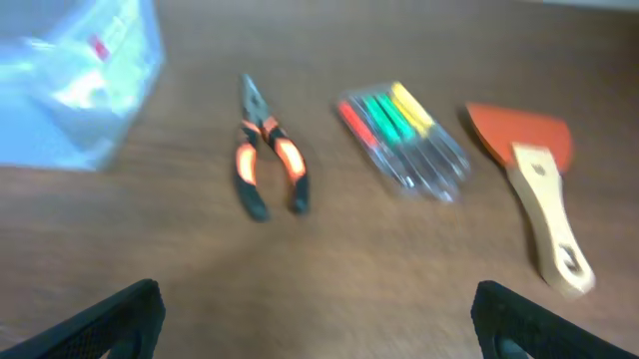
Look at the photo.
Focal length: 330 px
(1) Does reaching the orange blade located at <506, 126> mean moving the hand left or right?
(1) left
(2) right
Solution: 2
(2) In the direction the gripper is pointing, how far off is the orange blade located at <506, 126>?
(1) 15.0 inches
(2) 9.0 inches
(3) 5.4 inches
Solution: 2
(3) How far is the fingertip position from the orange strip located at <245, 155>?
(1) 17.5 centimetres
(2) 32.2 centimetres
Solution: 1
